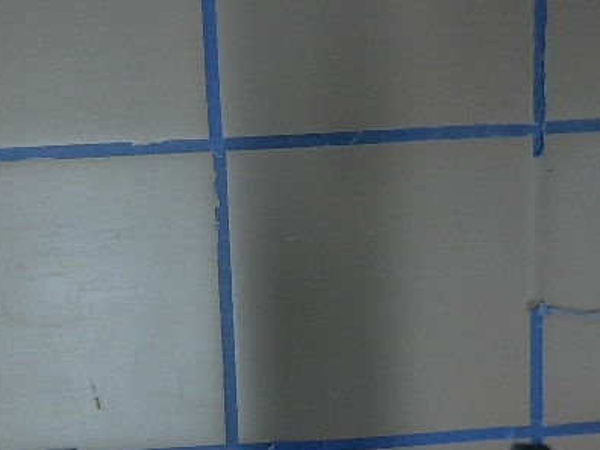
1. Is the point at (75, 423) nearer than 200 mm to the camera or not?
no
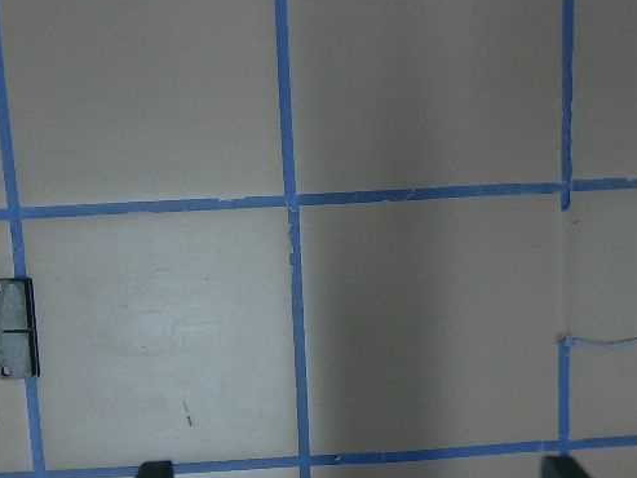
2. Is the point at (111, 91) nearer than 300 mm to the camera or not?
no
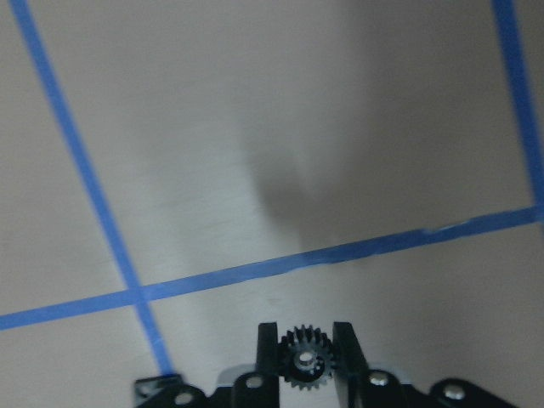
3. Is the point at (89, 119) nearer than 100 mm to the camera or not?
no
